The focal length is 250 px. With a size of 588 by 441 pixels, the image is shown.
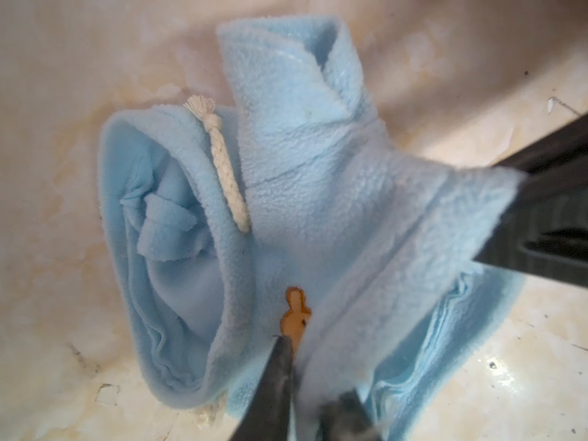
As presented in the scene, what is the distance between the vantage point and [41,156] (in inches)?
4.96

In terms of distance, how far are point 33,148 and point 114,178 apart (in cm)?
5.1

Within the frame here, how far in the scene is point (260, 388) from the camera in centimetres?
6.9

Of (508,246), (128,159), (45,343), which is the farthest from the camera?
(45,343)

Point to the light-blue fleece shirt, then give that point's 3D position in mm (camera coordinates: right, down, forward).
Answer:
(313, 160), at (6, -17, 73)

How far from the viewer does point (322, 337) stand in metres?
0.07

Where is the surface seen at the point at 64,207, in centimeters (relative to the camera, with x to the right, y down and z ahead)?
(-11.7, -0.6, 13.0)

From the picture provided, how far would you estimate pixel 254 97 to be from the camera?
0.230ft

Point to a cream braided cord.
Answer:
(225,168)

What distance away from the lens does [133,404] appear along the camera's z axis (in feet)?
0.49

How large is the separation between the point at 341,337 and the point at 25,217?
16.6 centimetres

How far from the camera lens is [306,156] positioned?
7.3 cm

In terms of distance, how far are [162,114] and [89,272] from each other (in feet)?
0.31

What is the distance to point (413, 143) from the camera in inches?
4.95

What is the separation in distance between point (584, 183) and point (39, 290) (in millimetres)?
215

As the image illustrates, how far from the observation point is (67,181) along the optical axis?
0.13m

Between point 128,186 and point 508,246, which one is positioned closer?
point 508,246

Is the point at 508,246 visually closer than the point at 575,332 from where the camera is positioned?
Yes

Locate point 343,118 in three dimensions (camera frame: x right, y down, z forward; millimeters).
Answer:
(15, -29, 73)
